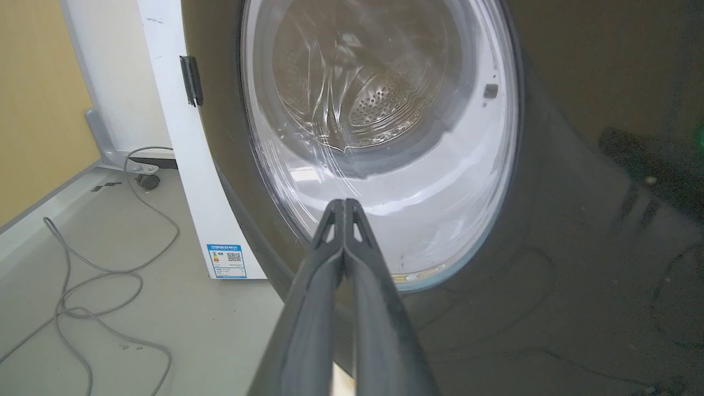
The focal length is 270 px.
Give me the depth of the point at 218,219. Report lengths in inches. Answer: 20.4in
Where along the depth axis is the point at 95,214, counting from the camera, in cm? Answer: 80.7cm
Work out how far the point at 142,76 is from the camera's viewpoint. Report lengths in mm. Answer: 835mm
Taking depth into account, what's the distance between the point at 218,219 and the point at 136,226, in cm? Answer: 45.6cm
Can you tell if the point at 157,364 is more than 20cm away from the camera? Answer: Yes
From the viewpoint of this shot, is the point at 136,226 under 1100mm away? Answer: Yes
